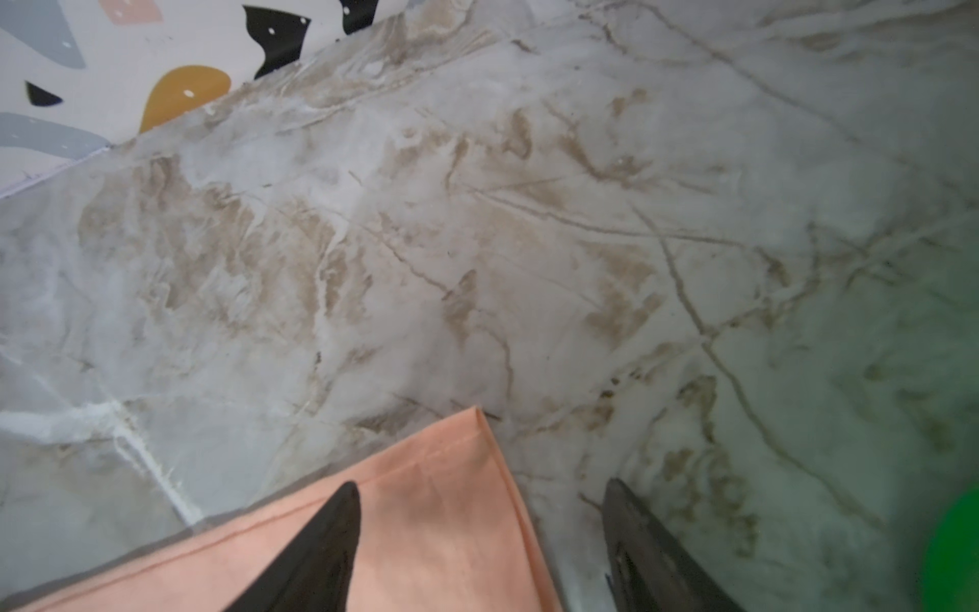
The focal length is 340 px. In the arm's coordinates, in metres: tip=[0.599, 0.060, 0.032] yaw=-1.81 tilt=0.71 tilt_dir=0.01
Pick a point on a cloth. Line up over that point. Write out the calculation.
Cloth: pixel (450, 549)
Spot straight below the gripper: (484, 489)
Error right in the picture: about -0.010 m
Error up in the picture: about -0.016 m
Picture right, in the arm's axes = (cos(yaw), sin(yaw)) = (cos(-1.81), sin(-1.81)) = (-0.237, -0.972)
Picture up, in the arm's axes = (-sin(yaw), cos(yaw)) = (0.972, -0.237)
Move = error right * picture right + error up * picture up = -0.010 * (-0.237, -0.972) + (-0.016) * (0.972, -0.237) = (-0.013, 0.014) m
Goal = tip + move = (0.599, 0.060) + (-0.013, 0.014) = (0.586, 0.074) m
Length of the move = sqrt((-0.013)^2 + 0.014^2) = 0.019 m
Lined up before the move (within 0.02 m)? 0.019 < 0.02, so yes
